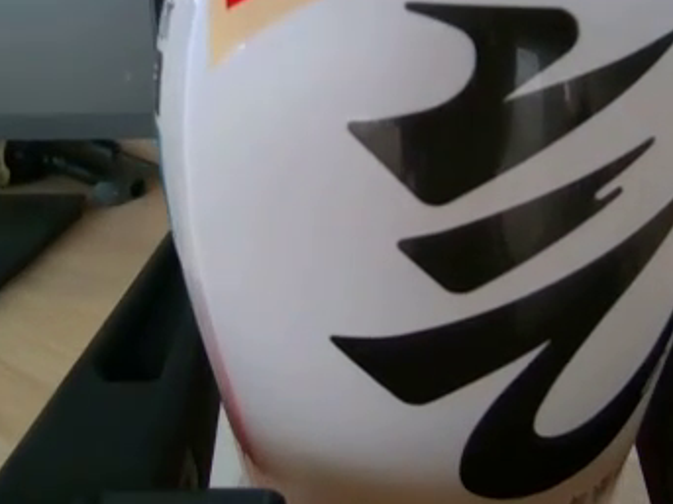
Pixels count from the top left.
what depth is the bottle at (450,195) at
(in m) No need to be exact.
around 0.06 meters
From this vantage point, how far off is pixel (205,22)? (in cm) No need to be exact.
around 6 centimeters
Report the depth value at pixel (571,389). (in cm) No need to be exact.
around 7 centimeters
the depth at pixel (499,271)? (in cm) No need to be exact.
around 6 centimeters
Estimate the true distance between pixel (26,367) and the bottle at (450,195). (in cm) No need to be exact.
around 37 centimeters
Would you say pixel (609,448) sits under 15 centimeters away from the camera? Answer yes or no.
yes
